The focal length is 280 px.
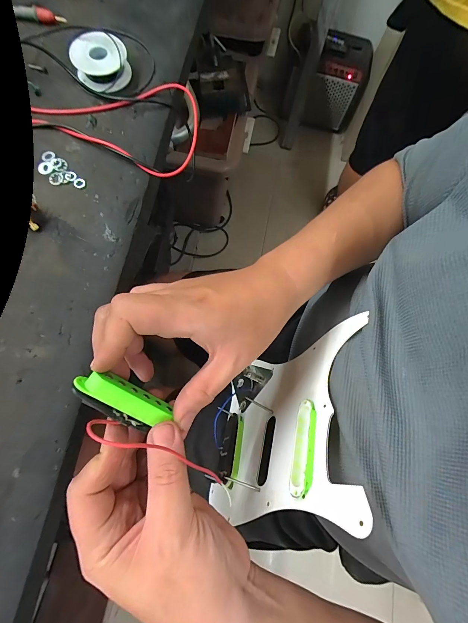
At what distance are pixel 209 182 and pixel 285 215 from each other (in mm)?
398

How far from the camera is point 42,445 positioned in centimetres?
24.0

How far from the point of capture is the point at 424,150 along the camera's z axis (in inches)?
11.36

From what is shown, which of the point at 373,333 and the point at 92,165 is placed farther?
the point at 92,165

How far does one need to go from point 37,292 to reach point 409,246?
1.125 feet

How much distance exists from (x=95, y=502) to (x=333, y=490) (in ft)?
0.54

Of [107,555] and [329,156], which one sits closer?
[107,555]

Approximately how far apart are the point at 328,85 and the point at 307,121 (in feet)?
0.51

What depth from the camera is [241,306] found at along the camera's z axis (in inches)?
8.03

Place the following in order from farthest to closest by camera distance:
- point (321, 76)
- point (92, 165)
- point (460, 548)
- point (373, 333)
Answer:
point (321, 76)
point (92, 165)
point (373, 333)
point (460, 548)

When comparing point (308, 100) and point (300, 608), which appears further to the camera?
point (308, 100)

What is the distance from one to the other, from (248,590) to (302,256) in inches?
10.02

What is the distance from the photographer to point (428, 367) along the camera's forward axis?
217mm

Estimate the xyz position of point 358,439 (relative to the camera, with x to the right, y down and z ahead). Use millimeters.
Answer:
(109, 113, 246)

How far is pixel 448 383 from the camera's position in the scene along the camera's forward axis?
20.1cm

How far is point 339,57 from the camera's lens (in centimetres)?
107.1

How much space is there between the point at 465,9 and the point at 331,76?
788mm

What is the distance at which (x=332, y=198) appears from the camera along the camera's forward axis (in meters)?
1.20

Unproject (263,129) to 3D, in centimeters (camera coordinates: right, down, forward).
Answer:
(13.8, -84.7, 129.6)

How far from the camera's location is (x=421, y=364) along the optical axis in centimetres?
22.3

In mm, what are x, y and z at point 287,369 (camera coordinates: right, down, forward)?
(64, 69, 332)

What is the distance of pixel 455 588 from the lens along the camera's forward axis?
16.5cm

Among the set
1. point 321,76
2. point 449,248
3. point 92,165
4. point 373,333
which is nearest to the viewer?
point 449,248
